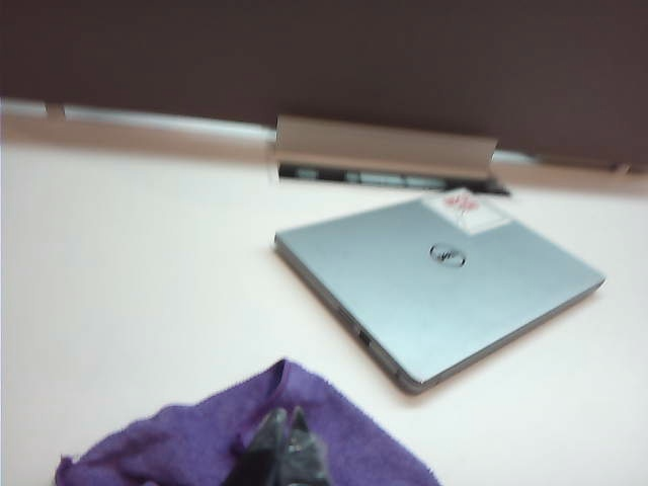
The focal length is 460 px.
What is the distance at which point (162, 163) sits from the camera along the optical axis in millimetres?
622

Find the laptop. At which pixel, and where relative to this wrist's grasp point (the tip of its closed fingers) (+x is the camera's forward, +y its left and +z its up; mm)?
[444, 282], offset (382, -126, -2)

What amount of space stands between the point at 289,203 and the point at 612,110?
1.985ft

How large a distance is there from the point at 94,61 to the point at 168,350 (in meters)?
0.466

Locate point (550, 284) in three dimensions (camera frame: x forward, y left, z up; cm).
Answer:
(51.0, -24.0, -4.4)

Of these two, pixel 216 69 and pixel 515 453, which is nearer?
pixel 515 453

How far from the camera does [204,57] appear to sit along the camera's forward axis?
0.646 metres

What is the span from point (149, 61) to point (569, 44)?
0.623 metres

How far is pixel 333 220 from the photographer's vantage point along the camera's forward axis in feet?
1.772

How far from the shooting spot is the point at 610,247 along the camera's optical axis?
650 millimetres

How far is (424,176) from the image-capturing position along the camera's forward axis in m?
0.741

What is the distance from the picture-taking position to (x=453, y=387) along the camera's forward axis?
1.284 ft

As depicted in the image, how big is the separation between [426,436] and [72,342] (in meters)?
0.282

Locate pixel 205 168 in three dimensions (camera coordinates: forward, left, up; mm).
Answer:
(630, 175, 104)

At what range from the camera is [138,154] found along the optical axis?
2.066ft

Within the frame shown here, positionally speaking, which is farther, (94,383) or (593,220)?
(593,220)

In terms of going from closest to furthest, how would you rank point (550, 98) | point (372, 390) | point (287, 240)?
point (372, 390) < point (287, 240) < point (550, 98)

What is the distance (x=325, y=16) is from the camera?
2.078 feet

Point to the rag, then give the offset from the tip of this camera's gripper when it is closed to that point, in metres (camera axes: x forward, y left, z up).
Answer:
(203, 446), offset (0.198, 0.073, -0.090)
